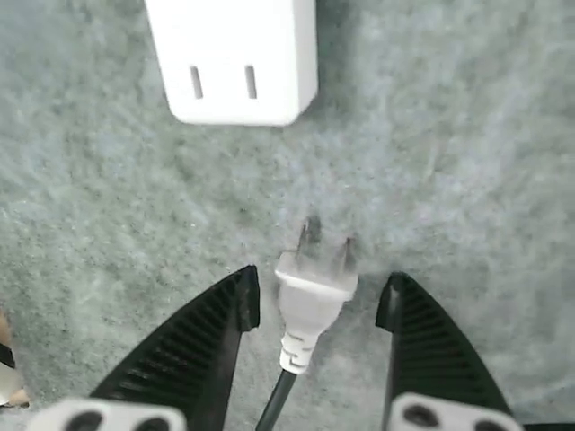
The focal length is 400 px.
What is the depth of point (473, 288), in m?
0.12
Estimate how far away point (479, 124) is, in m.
0.09
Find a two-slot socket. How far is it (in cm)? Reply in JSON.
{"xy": [236, 59], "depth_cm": 8.2}
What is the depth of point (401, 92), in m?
0.09
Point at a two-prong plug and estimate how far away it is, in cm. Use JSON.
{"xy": [310, 292], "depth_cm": 12.5}
